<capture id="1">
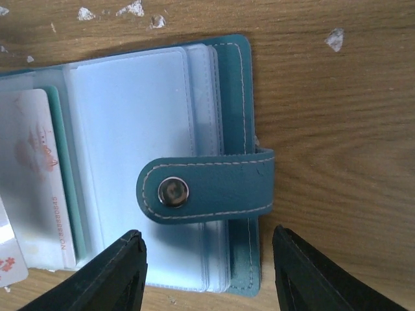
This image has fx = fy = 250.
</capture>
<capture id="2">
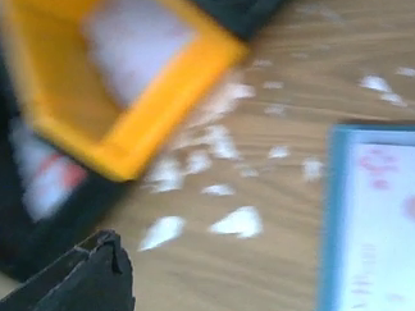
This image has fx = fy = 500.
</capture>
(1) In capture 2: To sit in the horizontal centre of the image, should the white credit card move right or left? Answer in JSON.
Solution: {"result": "left"}
